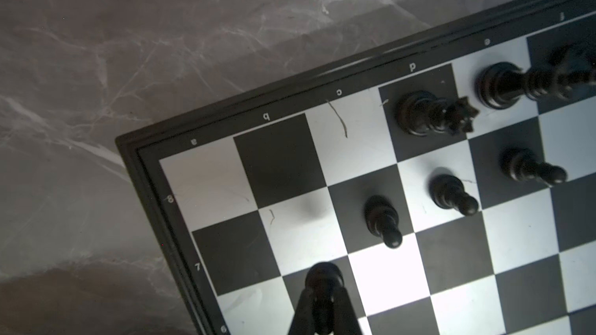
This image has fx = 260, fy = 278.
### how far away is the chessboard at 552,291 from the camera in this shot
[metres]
roughly 0.144 metres

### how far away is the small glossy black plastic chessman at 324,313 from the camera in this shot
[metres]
roughly 0.086 metres

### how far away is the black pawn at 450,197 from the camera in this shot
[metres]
roughly 0.120 metres

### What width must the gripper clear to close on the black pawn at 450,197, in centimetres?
roughly 1.3 centimetres

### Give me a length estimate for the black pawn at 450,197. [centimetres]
roughly 2.3 centimetres

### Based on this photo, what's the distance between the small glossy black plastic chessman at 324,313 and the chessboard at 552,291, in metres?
roughly 0.139 metres

